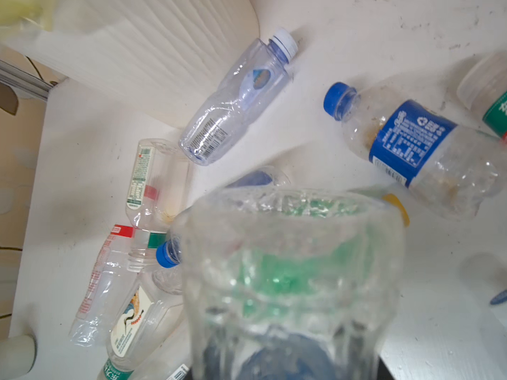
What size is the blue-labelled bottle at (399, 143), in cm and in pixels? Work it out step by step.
Real span ≈ 15.2 cm
Edges: (323, 105), (498, 192)
Apparent span = sqrt((498 - 323)^2 + (192 - 105)^2) = 195 px
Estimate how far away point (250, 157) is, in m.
0.31
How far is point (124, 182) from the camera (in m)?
0.42
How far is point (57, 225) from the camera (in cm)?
48.4
